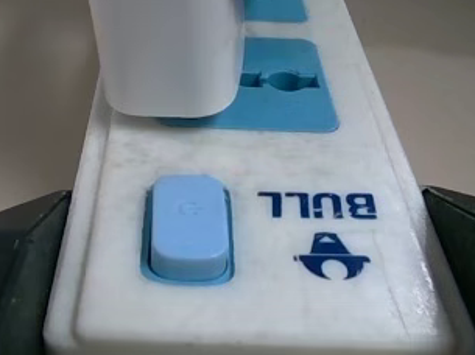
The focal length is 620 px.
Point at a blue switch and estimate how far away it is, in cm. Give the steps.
Position in the image: (190, 215)
Endpoints: (150, 229), (229, 229)
Apparent size = 229 - 150 = 79 px
Real size ≈ 1.1 cm
Distance = focal length · real size / apparent size = 620 · 1.1 / 79 = 8.6 cm
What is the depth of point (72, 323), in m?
0.08
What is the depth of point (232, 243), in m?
0.09
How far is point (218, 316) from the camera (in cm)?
8.0
